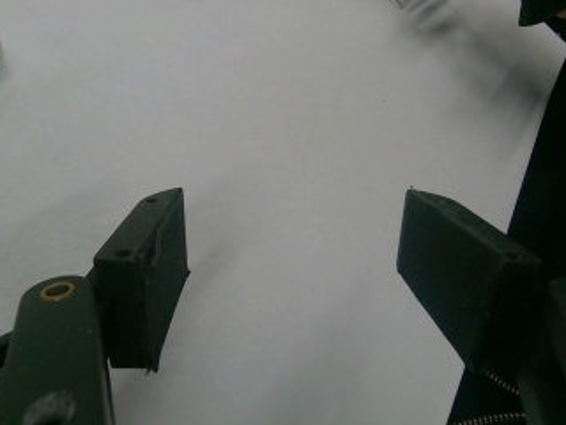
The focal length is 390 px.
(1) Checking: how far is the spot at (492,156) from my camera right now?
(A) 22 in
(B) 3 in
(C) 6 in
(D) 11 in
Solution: D
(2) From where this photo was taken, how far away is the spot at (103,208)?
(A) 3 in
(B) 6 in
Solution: B
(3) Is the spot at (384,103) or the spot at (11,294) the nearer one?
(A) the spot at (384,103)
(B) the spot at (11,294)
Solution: B
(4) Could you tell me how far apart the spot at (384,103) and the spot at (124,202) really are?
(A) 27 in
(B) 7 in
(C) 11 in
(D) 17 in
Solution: B
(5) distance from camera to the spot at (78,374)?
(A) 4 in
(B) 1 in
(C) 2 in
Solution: C
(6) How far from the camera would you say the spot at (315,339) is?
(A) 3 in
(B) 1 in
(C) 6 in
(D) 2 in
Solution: C
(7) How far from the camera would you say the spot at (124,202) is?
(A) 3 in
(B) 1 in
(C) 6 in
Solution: C
